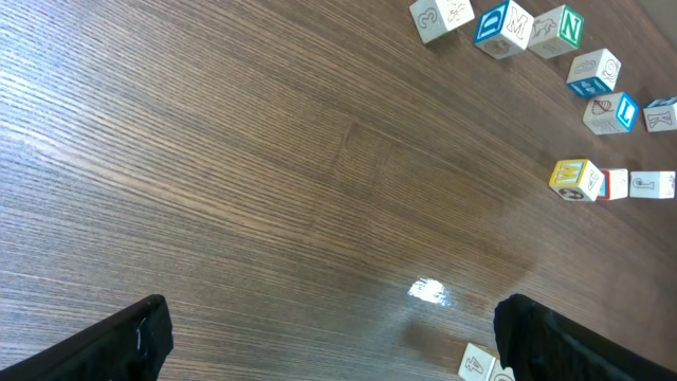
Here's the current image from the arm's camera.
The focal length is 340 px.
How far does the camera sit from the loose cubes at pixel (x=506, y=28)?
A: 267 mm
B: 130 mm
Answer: A: 267 mm
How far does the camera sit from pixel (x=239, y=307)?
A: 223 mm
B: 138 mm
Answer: A: 223 mm
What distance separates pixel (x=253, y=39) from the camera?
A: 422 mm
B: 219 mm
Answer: B: 219 mm
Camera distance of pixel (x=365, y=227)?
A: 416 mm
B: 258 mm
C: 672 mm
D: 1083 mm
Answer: B: 258 mm
